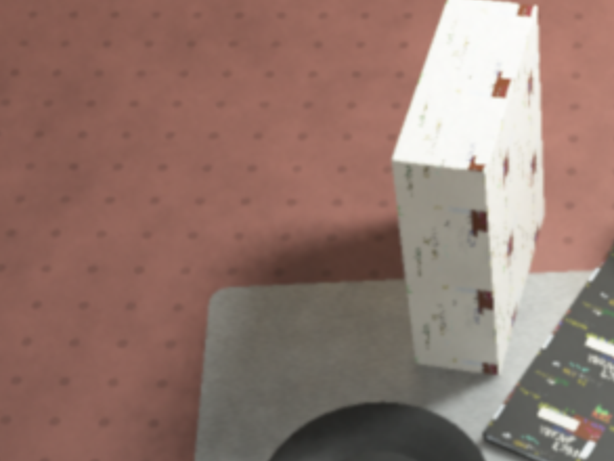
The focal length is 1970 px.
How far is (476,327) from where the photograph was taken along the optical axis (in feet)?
4.454

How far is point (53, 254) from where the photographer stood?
152.2cm

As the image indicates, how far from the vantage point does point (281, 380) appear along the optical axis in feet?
4.633

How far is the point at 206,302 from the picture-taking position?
4.827 feet

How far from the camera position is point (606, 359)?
54.25 inches

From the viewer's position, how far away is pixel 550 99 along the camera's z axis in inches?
61.99

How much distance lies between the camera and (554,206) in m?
1.496

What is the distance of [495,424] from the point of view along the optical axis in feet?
4.433
